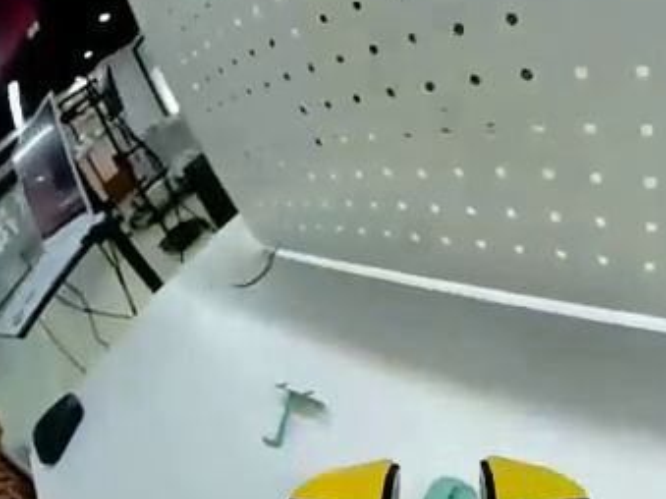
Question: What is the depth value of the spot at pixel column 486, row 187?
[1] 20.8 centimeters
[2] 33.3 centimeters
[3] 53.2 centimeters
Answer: 1

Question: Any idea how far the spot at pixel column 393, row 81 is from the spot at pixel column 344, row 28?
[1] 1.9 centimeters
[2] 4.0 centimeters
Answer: 2

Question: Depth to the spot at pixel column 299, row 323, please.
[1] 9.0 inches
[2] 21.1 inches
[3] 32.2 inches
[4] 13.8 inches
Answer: 4

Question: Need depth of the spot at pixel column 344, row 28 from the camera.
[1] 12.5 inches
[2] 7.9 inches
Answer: 2

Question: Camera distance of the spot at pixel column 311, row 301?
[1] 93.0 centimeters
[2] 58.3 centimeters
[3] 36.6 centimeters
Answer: 3

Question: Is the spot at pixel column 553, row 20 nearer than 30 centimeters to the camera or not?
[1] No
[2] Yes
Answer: 2

